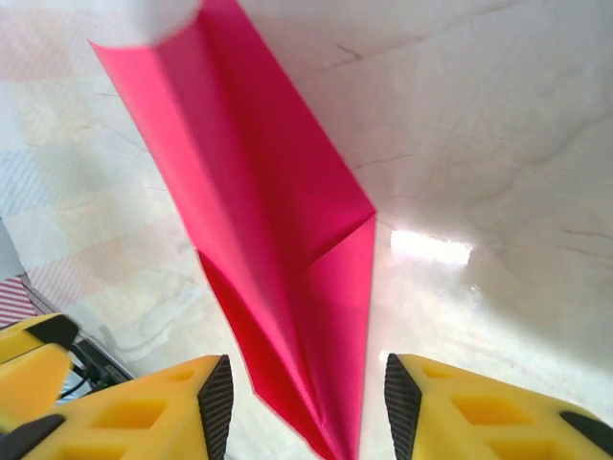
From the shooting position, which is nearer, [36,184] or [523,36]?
[523,36]

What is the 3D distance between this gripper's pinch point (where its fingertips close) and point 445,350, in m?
0.05

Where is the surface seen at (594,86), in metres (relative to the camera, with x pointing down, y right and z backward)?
(-0.027, 0.055, -0.070)

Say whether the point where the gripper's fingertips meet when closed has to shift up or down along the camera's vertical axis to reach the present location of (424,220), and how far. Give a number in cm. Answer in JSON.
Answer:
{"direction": "up", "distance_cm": 3.8}

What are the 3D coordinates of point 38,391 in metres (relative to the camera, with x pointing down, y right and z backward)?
(0.071, -0.118, -0.166)

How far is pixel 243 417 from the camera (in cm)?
23.0

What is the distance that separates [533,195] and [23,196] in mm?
439

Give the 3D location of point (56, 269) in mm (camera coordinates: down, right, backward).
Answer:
(41, -263, -399)

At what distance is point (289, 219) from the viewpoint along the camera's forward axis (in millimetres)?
120

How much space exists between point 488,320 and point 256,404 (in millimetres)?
154

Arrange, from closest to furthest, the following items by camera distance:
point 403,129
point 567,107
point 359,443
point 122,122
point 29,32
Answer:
point 567,107
point 403,129
point 359,443
point 122,122
point 29,32

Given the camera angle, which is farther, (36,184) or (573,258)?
(36,184)

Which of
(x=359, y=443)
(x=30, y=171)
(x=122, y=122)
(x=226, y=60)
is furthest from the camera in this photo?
(x=30, y=171)

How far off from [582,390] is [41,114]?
0.32m

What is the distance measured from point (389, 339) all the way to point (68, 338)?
194 millimetres

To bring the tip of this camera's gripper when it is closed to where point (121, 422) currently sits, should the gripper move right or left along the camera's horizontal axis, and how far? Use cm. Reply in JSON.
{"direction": "left", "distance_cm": 3.5}

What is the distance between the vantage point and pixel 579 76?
0.07 m

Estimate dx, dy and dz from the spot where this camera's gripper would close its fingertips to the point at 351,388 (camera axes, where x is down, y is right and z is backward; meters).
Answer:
(0.024, 0.017, -0.048)

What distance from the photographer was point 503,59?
0.254 feet

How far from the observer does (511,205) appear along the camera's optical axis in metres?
0.09

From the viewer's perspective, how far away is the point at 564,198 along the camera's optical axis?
0.262 ft

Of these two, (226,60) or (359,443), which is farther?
(359,443)

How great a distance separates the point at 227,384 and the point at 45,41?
0.23 m

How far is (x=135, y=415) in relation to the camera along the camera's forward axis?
2.78 inches

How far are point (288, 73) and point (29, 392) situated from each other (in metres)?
0.17

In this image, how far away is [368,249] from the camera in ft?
0.39

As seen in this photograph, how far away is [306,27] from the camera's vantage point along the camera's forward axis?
103 millimetres
